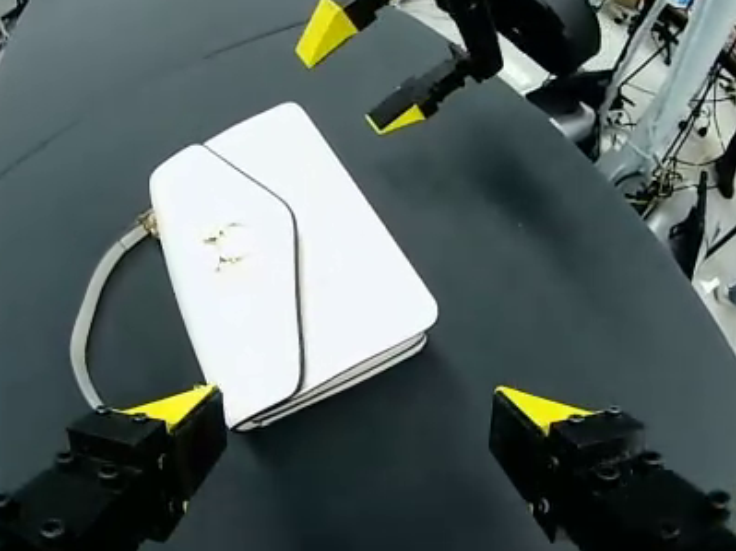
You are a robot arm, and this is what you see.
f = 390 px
| estimated depth of point (611, 23) | 2207 millimetres |
| straight-line distance point (611, 23) to the grey strap at (82, 332) | 3615 millimetres |
| measured depth of the small metal clasp at (224, 247) | 223 millimetres |
| the grey strap at (82, 332) or point (176, 34) nearer camera | The grey strap at (82, 332) |
| range to point (578, 378) | 253 millimetres |
| point (209, 45) to point (305, 402) depth separation | 197 millimetres |
| point (430, 463) observed depth | 228 millimetres |
| range to point (152, 345) | 251 millimetres |
